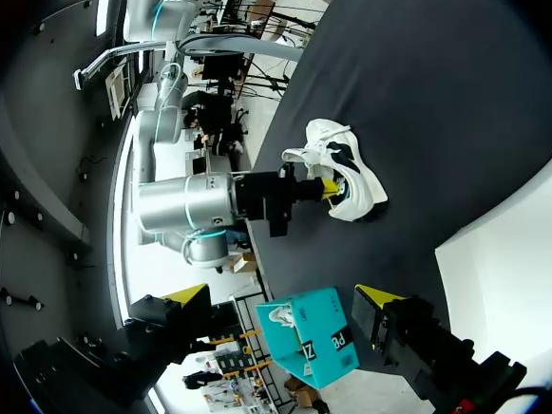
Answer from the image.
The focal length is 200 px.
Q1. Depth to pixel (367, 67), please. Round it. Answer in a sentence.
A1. From the viewpoint of this photo, pixel (367, 67) is 34 centimeters away.

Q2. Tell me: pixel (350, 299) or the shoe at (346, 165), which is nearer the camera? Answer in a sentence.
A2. Weighing pixel (350, 299) against the shoe at (346, 165) for camera distance, the nearer is the shoe at (346, 165).

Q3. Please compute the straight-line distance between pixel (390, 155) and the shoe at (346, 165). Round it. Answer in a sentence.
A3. The distance from pixel (390, 155) to the shoe at (346, 165) is 10 centimeters.

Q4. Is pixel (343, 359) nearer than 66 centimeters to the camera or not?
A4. yes

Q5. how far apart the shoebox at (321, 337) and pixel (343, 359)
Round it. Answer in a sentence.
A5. The direct distance between the shoebox at (321, 337) and pixel (343, 359) works out to 11 centimeters.

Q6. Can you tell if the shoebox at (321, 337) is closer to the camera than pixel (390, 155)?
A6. no

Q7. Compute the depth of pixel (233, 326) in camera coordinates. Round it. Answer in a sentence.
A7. From the viewpoint of this photo, pixel (233, 326) is 238 centimeters away.

